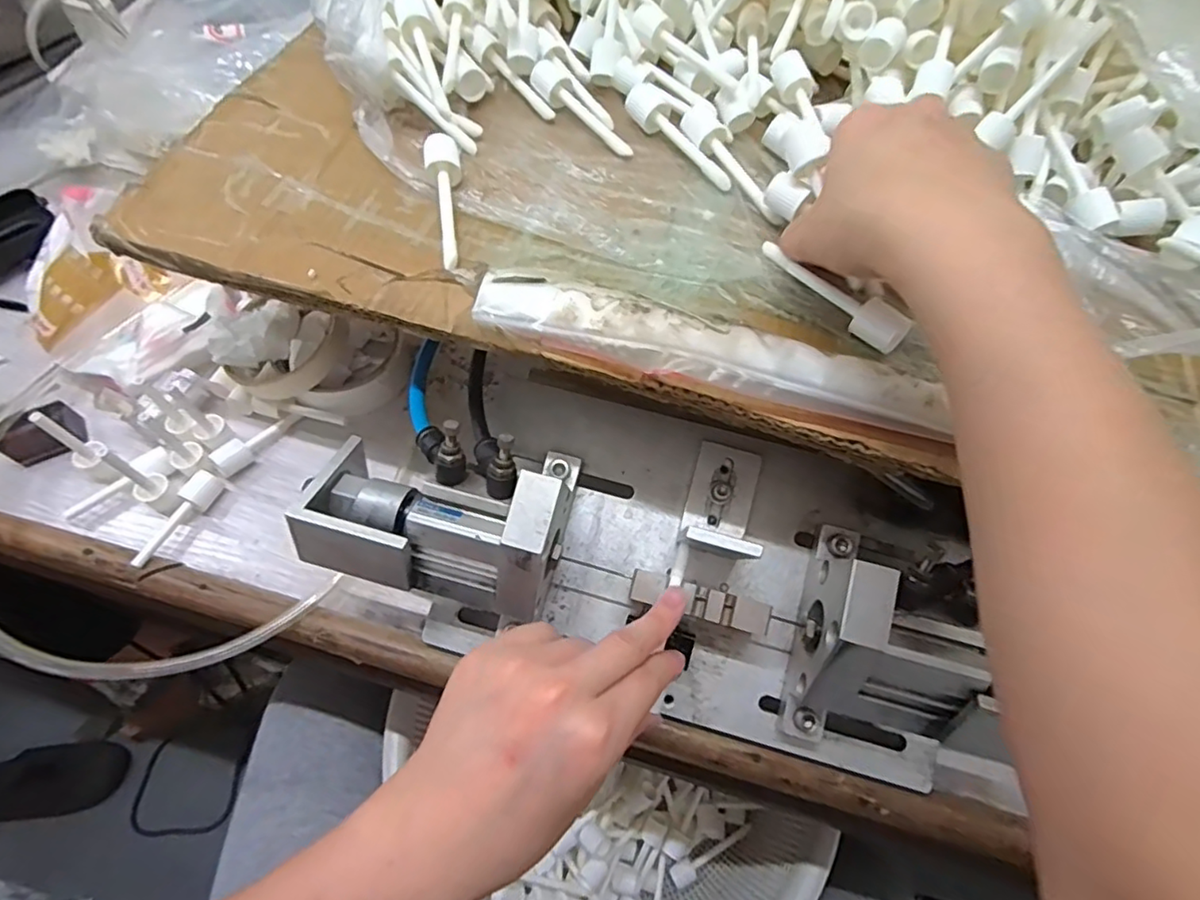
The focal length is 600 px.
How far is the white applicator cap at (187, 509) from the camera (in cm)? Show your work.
Opposite edges: (215, 475), (133, 567)
Actual span ≈ 7.6 cm
Span in pixels = √((215 − 133)² + (567 − 475)²) = 123 px
Distance from the camera = focal length × actual span ÷ span in pixels = 600 × 7.6 ÷ 123 = 37.1 cm
